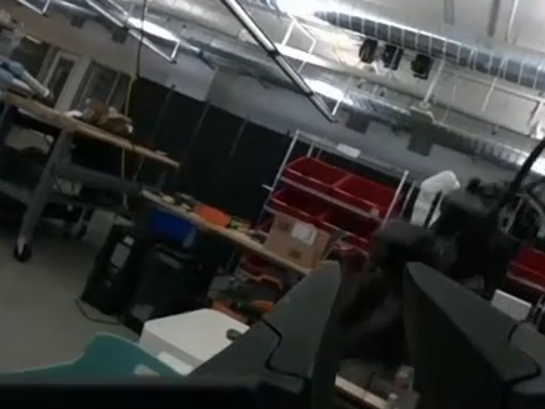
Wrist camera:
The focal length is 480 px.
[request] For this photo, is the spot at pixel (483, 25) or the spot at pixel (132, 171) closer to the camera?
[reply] spot at pixel (483, 25)
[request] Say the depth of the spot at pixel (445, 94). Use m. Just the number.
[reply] 4.26
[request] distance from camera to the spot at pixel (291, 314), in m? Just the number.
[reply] 0.08
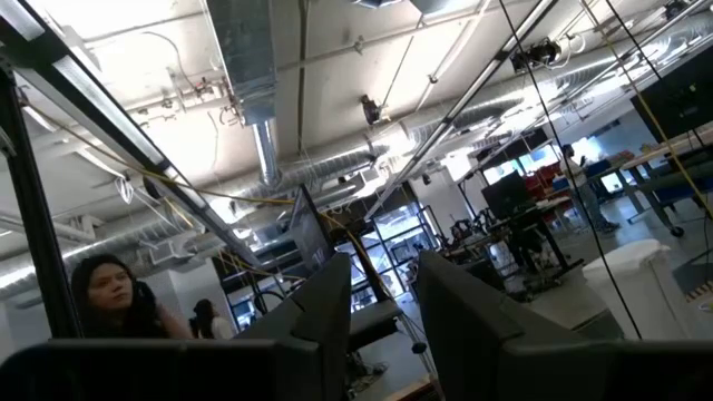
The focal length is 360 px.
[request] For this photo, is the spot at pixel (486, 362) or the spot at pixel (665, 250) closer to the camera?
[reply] spot at pixel (486, 362)
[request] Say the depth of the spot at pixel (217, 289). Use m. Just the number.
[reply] 5.08
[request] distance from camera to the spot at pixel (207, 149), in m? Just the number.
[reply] 3.74
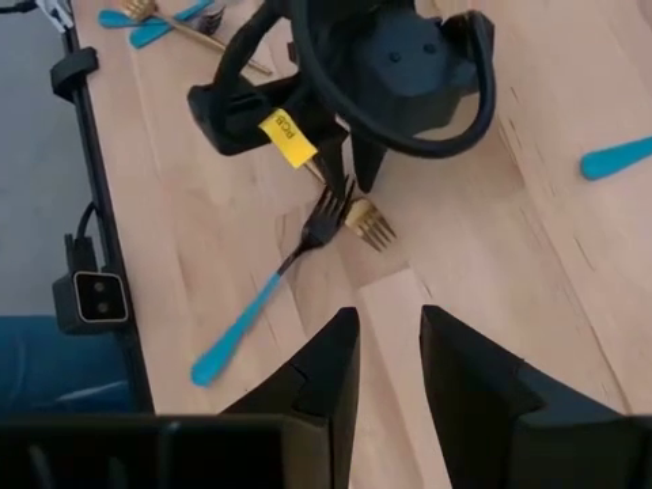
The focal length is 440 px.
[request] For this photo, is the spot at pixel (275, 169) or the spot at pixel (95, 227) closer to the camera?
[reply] spot at pixel (275, 169)
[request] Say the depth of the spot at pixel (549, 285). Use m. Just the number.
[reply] 0.27
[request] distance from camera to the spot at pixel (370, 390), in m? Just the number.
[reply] 0.30
